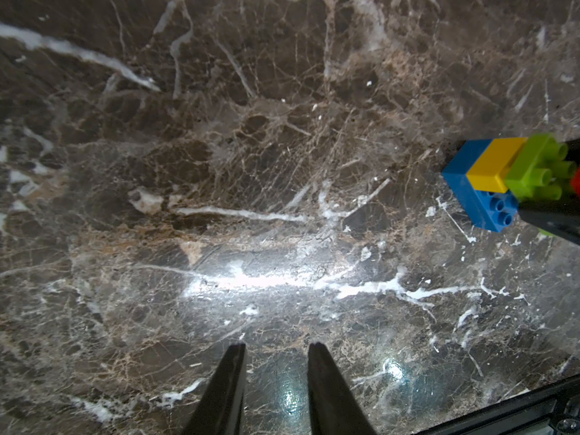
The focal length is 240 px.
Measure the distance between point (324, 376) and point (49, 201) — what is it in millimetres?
147

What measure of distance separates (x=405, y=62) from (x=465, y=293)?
7.72 inches

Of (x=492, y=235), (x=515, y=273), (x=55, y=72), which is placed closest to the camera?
(x=55, y=72)

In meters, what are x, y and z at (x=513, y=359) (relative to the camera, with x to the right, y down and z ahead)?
(0.249, 0.149, 0.288)

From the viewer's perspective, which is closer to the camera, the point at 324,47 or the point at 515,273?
the point at 324,47

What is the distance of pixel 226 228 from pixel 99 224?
0.068 metres

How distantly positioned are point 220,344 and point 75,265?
0.097 m

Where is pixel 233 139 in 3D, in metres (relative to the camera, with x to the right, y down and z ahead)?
(-0.033, -0.042, 0.139)

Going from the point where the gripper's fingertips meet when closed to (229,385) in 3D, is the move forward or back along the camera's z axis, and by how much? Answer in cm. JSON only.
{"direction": "back", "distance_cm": 2.4}

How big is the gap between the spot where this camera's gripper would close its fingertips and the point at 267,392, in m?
0.119

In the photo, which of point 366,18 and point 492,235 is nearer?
point 366,18

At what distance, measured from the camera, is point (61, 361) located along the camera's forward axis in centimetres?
13.2

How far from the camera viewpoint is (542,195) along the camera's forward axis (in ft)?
0.504

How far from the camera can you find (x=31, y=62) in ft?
0.337

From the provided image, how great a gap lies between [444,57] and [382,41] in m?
0.052

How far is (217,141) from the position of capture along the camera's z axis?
13.6 cm

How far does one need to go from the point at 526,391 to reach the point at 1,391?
0.499 metres

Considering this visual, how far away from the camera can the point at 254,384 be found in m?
0.180

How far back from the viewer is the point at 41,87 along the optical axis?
0.346ft

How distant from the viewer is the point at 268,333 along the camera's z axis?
0.571 feet

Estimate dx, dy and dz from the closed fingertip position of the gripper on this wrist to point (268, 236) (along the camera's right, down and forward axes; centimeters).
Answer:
(-0.9, -3.9, 6.3)

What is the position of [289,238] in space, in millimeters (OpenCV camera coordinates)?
(-1, 13, 164)

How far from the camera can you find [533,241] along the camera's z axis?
251mm

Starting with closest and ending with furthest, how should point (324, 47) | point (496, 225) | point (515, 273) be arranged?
point (324, 47)
point (496, 225)
point (515, 273)

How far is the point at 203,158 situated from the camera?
0.444 ft

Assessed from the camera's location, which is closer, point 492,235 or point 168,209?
point 168,209

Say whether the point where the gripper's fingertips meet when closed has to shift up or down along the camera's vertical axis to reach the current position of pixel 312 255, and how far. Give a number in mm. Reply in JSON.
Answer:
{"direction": "up", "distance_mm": 26}
